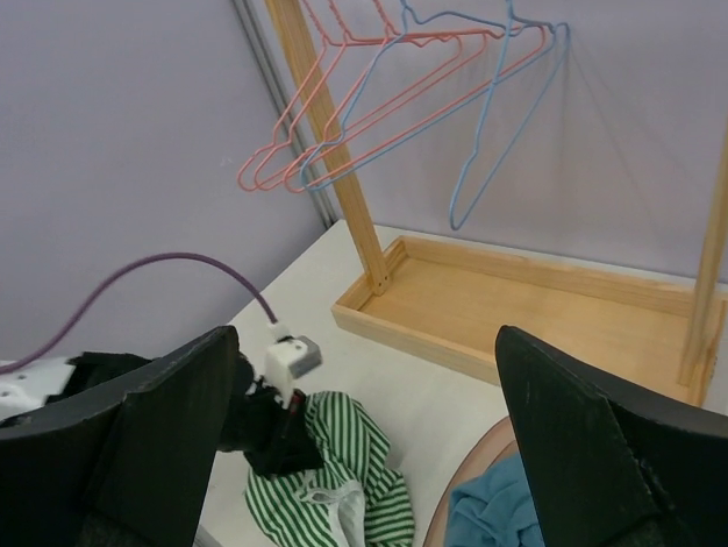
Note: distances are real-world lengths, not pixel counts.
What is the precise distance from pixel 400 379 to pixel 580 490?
2.160 ft

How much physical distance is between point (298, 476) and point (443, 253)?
1.713 feet

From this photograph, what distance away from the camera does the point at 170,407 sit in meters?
0.100

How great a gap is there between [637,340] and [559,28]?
45.2 centimetres

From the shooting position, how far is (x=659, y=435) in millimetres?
66

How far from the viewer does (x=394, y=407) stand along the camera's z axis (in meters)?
0.699

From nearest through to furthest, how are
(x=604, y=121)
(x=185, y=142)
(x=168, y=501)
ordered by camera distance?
(x=168, y=501) → (x=604, y=121) → (x=185, y=142)

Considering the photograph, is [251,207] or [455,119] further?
[251,207]

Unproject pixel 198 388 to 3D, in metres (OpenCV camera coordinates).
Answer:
(-0.042, 0.029, 0.116)

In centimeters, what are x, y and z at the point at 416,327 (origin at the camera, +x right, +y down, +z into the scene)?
(9.4, 9.6, 81.1)

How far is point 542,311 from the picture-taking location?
75.2cm

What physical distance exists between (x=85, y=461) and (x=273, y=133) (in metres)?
1.033

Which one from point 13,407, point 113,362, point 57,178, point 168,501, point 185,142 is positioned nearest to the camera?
point 168,501

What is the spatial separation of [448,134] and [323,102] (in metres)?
0.252

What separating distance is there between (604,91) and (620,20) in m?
0.090

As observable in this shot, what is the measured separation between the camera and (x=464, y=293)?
0.838 meters

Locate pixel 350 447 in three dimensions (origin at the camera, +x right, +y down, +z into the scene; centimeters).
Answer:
(-1.6, 21.4, 55.8)

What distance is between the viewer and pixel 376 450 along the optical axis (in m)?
0.574

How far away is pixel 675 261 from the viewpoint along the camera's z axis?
72.2cm

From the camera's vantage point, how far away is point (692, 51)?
53.6 centimetres

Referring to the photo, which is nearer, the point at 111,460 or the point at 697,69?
the point at 111,460

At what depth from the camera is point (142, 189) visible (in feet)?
2.760
